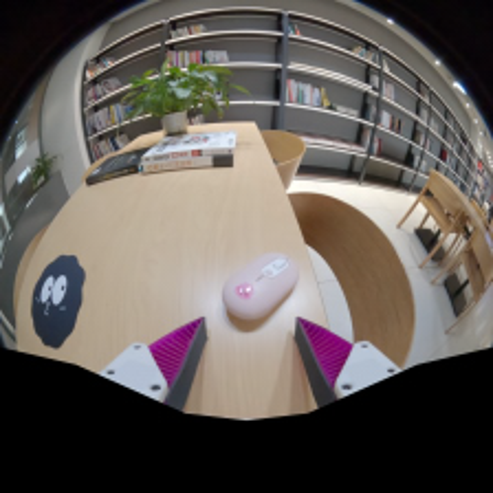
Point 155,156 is 5cm above the table.
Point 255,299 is 3cm above the table.
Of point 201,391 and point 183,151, point 201,391 is lower.
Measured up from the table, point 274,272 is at 3cm.
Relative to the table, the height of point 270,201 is 0cm.
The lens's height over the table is 21cm.
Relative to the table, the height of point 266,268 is 3cm.
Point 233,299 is 3cm above the table.
